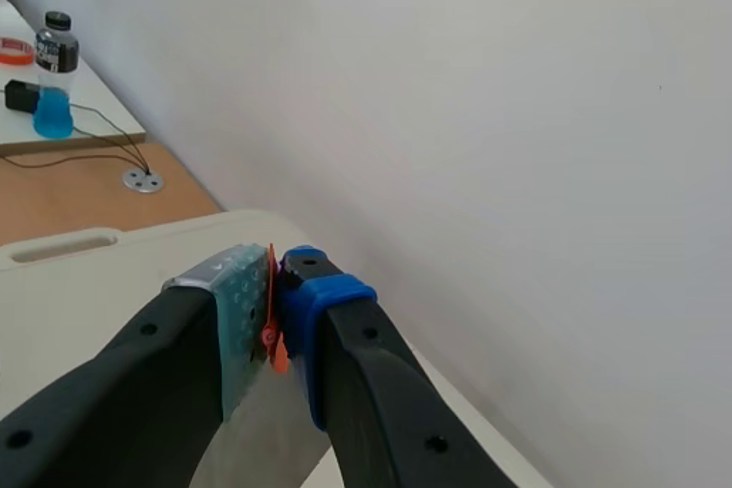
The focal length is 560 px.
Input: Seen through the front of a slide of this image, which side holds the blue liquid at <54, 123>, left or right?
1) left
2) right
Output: 1
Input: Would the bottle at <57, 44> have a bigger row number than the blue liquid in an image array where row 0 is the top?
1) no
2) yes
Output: 1
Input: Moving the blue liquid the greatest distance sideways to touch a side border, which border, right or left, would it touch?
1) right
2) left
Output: 1
